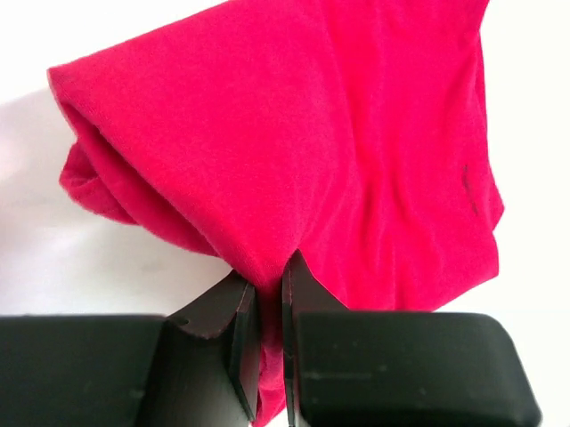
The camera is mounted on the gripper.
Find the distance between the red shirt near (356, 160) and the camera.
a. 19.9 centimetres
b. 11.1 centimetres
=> a
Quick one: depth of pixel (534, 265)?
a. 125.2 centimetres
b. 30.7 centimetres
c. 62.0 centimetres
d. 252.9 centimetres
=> b
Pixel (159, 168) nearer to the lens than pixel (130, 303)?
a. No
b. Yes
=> b
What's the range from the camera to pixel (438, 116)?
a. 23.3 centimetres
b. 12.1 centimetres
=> a
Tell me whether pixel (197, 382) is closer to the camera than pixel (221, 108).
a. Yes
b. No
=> a
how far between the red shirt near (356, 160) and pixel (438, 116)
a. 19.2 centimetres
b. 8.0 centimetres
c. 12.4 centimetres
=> b
